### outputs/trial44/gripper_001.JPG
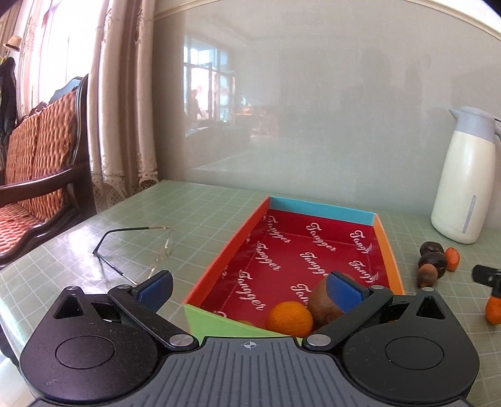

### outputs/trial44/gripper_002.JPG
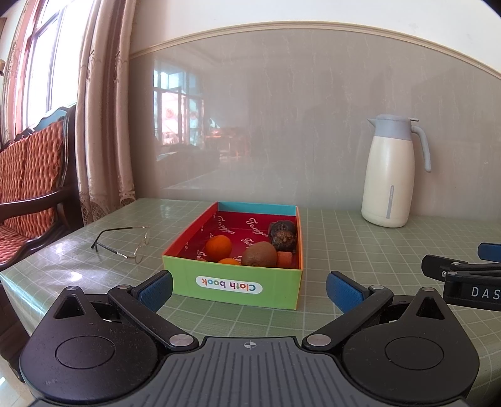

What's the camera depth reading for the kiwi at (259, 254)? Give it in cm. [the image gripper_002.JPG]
30.0

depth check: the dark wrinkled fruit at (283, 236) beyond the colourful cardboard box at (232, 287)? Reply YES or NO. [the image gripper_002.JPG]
YES

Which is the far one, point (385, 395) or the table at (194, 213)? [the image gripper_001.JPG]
table at (194, 213)

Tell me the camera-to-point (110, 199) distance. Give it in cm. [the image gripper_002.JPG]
69.3

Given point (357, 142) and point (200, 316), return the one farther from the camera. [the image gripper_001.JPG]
point (357, 142)

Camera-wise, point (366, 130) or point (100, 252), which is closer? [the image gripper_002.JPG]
point (100, 252)

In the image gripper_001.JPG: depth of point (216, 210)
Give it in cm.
43.0

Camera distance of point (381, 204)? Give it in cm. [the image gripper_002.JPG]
47.2

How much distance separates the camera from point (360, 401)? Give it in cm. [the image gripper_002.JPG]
3.5

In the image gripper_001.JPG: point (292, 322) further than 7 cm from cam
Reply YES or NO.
YES

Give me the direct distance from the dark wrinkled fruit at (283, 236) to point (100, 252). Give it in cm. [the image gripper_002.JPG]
33.1

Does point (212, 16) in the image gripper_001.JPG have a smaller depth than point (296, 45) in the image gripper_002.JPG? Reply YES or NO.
YES

